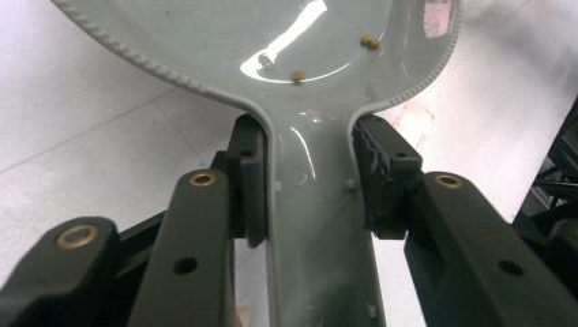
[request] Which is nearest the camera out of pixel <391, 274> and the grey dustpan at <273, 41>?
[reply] The grey dustpan at <273, 41>
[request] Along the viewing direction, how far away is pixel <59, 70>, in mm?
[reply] 141 millimeters
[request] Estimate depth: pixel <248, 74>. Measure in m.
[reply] 0.118 meters
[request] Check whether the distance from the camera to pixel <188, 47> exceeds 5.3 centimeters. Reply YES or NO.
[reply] YES
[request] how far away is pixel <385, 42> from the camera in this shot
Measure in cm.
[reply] 12.6 centimeters
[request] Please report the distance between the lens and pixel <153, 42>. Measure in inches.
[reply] 3.9 inches
